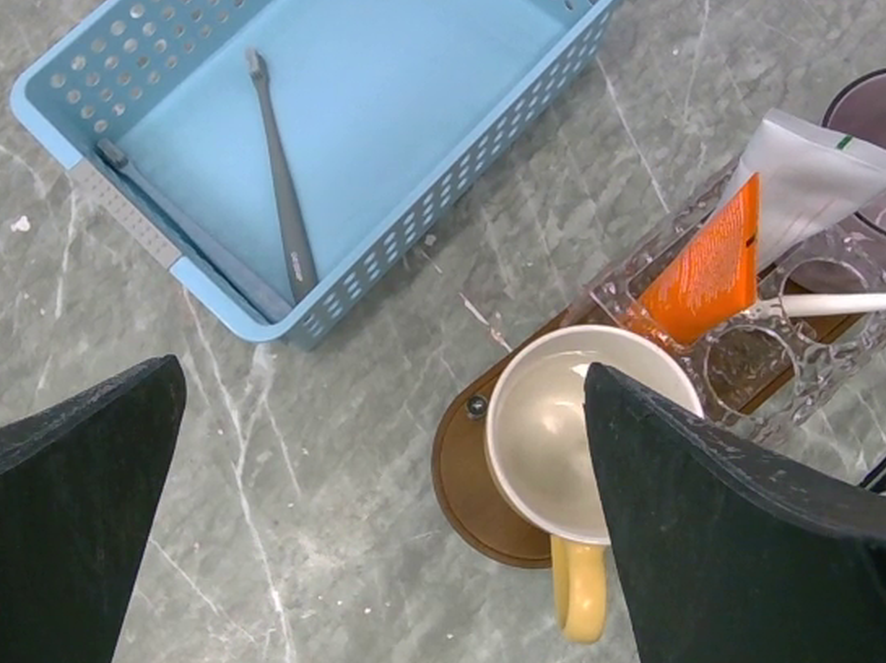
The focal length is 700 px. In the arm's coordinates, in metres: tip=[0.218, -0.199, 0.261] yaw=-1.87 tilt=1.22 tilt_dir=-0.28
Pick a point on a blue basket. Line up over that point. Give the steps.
Blue basket: pixel (423, 18)
Spot straight below the gripper: (418, 477)
Gap right in the picture ≈ 0.000 m
Gap up in the picture ≈ 0.294 m
Picture right, in the arm's axes = (cos(yaw), sin(yaw)) = (cos(-1.87), sin(-1.87)) = (-0.295, -0.956)
Picture up, in the arm's axes = (-sin(yaw), cos(yaw)) = (0.956, -0.295)
Move = gap right × picture right + gap up × picture up = 0.000 × (-0.295, -0.956) + 0.294 × (0.956, -0.295) = (0.281, -0.087) m
Goal = tip + move = (0.218, -0.199) + (0.281, -0.087) = (0.499, -0.286) m
Length of the move = √(0.281² + (-0.087)²) = 0.294 m
Lined up before moving (within 0.02 m)? 0.294 ≥ 0.02, so no
